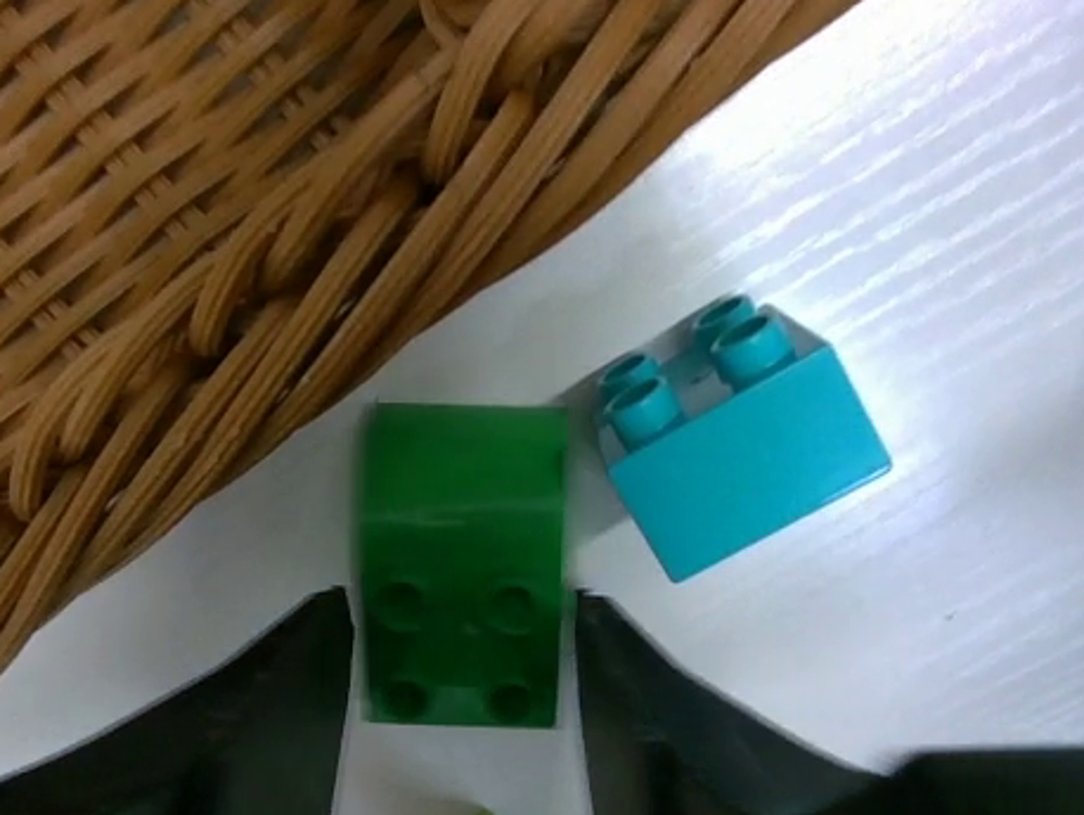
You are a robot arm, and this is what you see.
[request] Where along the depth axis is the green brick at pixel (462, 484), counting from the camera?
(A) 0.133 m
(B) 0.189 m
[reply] (A) 0.133 m
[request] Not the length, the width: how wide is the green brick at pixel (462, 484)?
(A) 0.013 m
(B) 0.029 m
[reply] (B) 0.029 m
